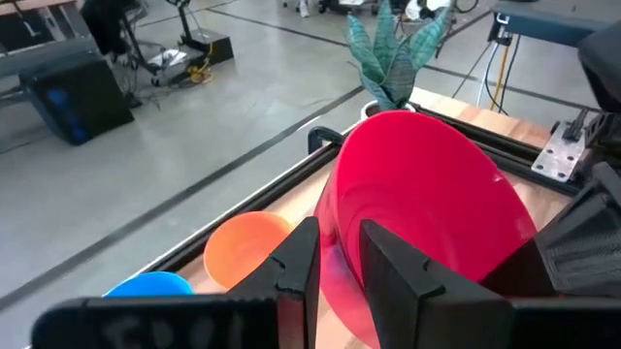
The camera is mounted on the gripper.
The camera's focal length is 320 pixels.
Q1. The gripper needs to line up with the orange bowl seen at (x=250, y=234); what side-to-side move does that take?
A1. Left 10 cm.

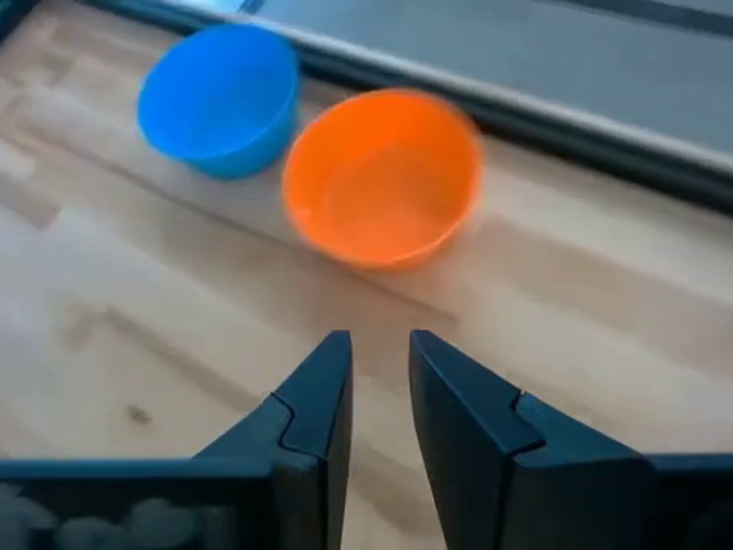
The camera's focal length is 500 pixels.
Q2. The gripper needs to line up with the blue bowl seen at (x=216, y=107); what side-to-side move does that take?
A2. Left 11 cm.

